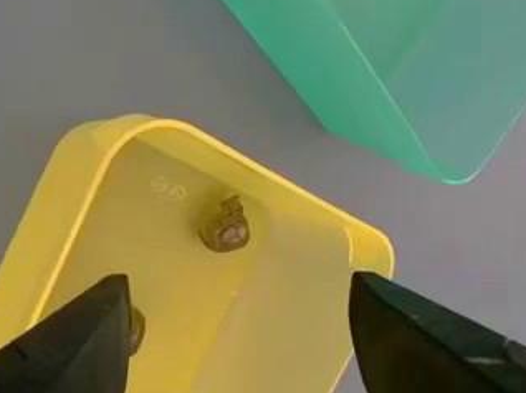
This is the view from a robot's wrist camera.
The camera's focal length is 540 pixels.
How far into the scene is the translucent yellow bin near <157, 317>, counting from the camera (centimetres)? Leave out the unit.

23.8

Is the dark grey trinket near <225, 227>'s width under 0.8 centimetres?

no

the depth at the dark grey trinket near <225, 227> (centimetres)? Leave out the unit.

22.4

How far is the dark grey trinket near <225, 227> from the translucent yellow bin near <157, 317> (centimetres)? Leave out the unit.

5.2

